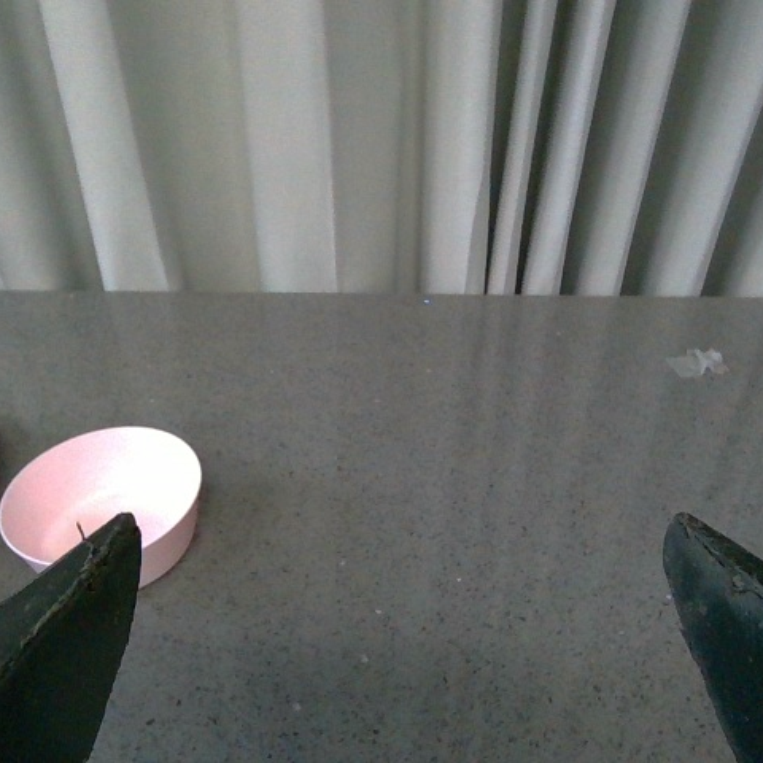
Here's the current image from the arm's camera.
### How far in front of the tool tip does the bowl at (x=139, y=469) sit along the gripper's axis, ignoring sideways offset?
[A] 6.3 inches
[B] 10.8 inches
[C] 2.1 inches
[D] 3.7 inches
[B] 10.8 inches

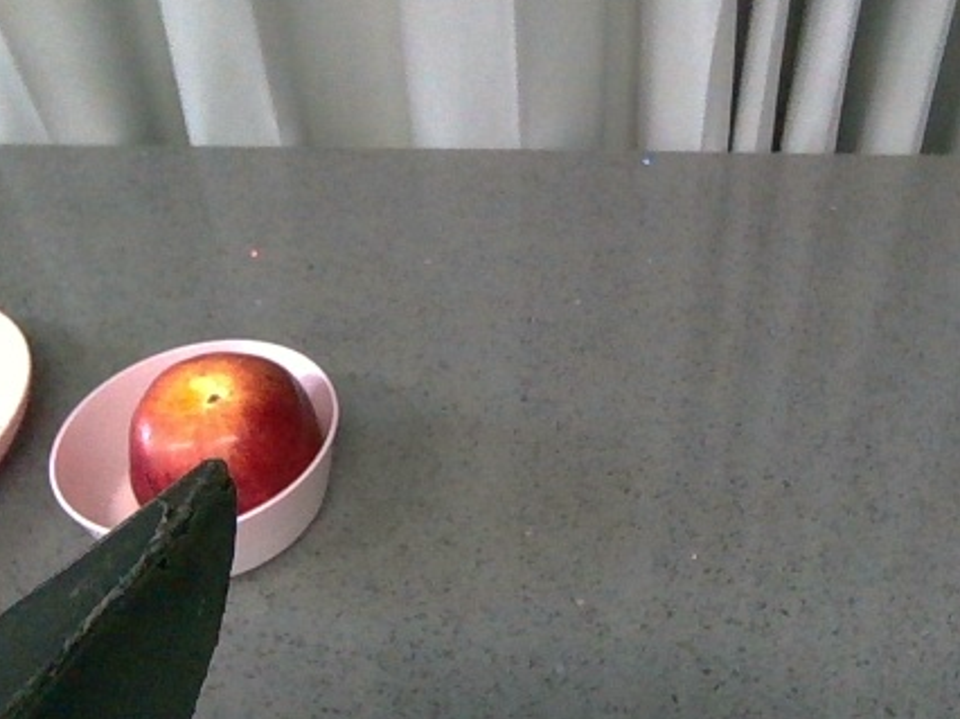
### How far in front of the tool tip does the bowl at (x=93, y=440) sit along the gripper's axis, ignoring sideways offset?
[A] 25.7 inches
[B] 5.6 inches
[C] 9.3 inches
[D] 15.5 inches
[C] 9.3 inches

